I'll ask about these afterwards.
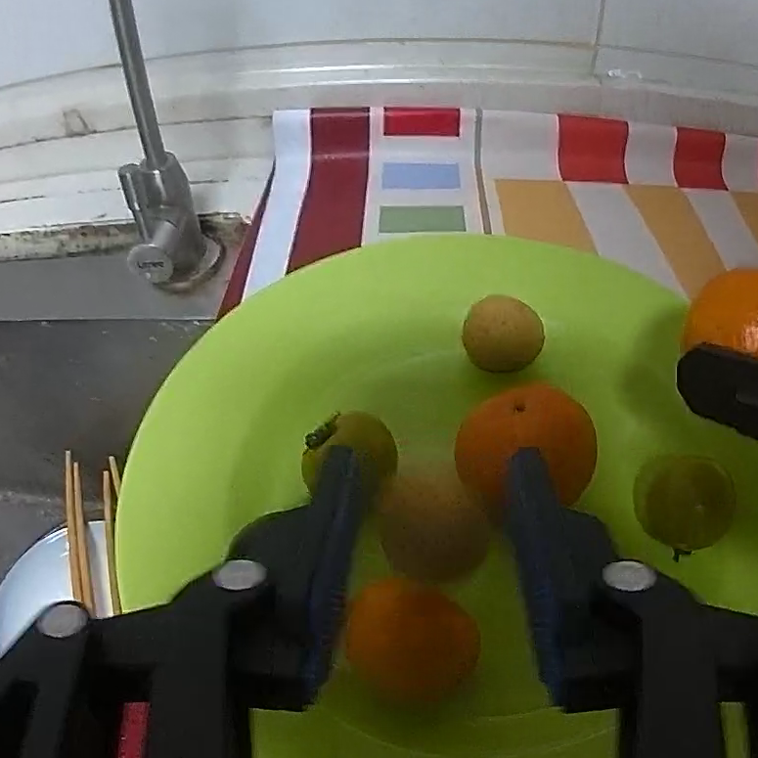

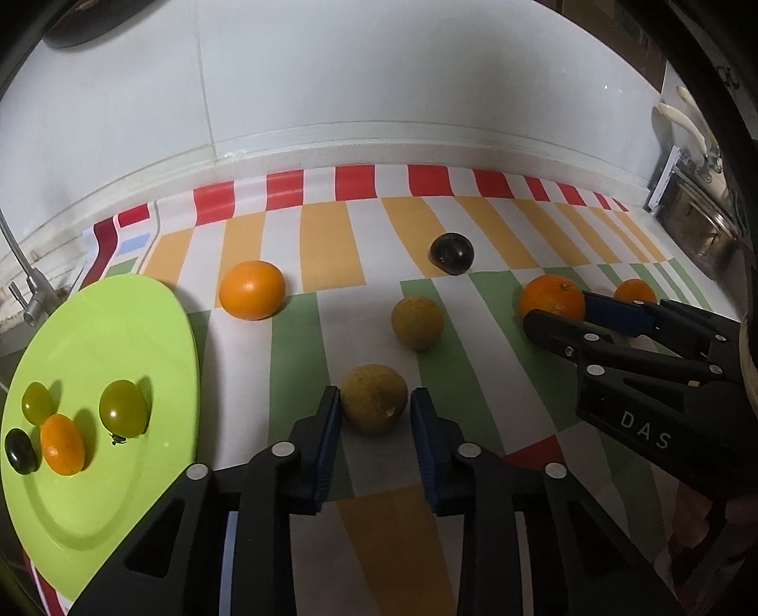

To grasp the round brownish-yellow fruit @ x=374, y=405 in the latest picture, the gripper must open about 1 in.
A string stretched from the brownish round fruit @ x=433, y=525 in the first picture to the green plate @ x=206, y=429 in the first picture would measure 3 in.
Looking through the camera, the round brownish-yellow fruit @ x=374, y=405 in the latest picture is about 4 in away.
